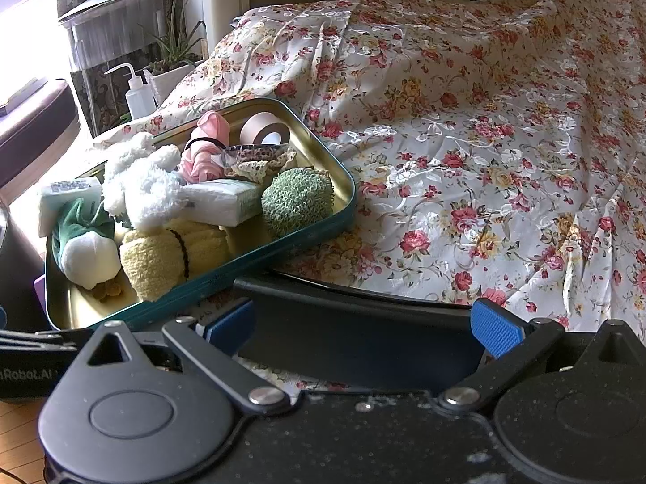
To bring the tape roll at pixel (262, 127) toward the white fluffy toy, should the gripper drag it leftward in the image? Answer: yes
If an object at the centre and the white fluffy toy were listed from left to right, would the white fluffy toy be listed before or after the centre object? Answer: before
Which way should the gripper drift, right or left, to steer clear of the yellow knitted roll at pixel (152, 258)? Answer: right
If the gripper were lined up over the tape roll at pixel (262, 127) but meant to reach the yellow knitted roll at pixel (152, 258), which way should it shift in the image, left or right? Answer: left
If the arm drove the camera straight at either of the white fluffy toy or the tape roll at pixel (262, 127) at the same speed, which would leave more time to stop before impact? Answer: the tape roll
